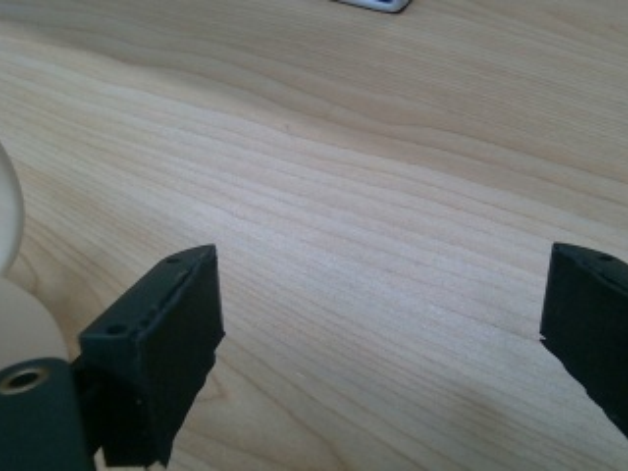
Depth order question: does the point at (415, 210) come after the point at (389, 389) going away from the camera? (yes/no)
Yes
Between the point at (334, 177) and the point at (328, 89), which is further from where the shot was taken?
The point at (328, 89), it's more distant.
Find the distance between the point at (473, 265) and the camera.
Somewhere near 140 millimetres.
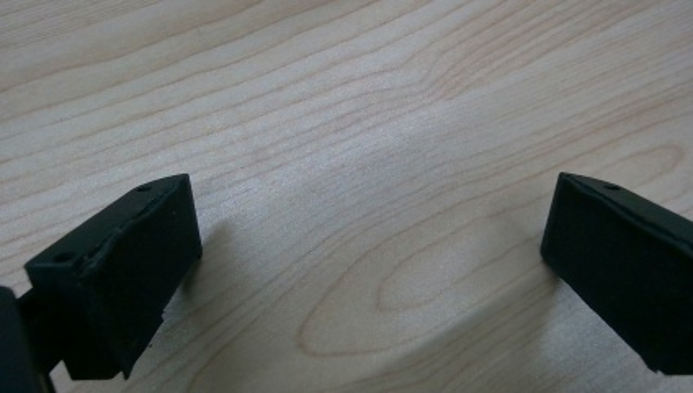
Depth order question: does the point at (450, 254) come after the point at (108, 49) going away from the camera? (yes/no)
No
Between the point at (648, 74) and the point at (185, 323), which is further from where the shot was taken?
The point at (648, 74), it's more distant.
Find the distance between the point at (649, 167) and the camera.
Somewhere near 113 millimetres.
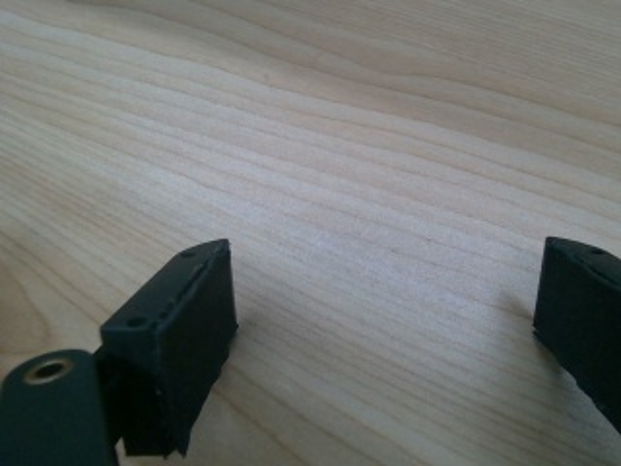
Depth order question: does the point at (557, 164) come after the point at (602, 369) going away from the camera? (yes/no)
Yes
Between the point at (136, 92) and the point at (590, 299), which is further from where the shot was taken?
The point at (136, 92), it's more distant.
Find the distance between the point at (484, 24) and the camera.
Somewhere near 156 millimetres.
